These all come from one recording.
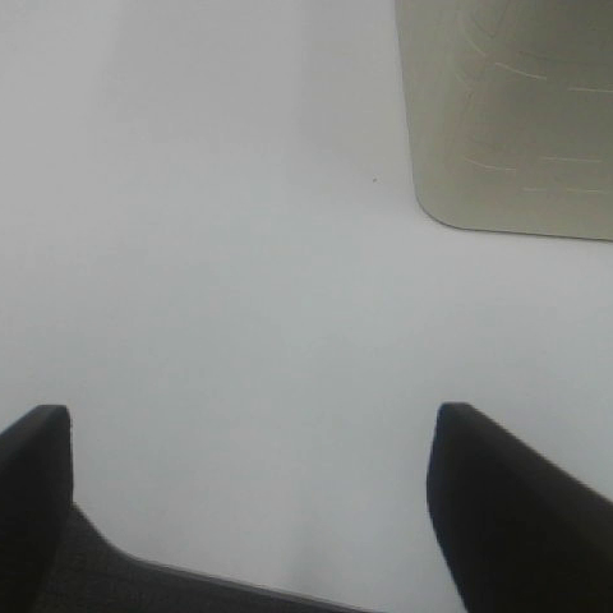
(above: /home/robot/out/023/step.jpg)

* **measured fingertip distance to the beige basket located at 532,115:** 28 centimeters
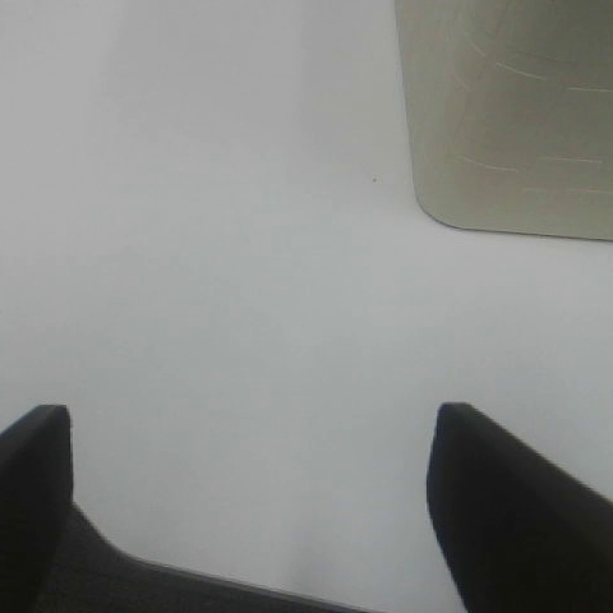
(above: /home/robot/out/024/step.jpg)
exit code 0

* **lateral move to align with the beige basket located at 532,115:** Right 15 centimeters
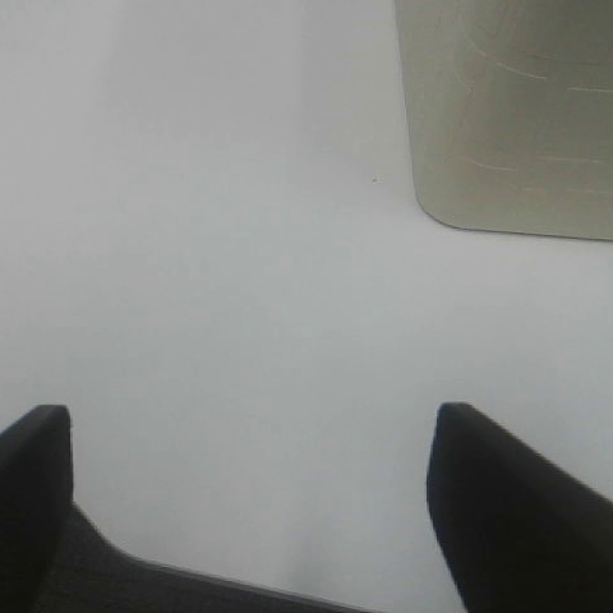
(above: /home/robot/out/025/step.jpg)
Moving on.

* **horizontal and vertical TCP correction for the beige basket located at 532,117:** Right 15 centimeters; up 3 centimeters
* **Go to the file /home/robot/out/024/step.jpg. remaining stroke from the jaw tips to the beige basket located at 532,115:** 23 centimeters
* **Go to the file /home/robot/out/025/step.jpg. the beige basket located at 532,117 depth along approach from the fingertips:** 23 centimeters
